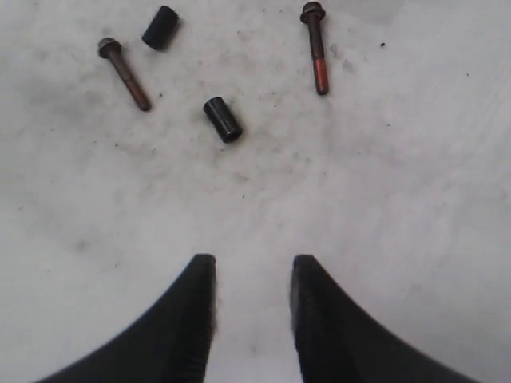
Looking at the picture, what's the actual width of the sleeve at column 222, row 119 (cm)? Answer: 1.7 centimetres
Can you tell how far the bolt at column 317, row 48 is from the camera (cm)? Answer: 30.9 centimetres
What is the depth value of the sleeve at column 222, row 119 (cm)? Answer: 30.2 centimetres
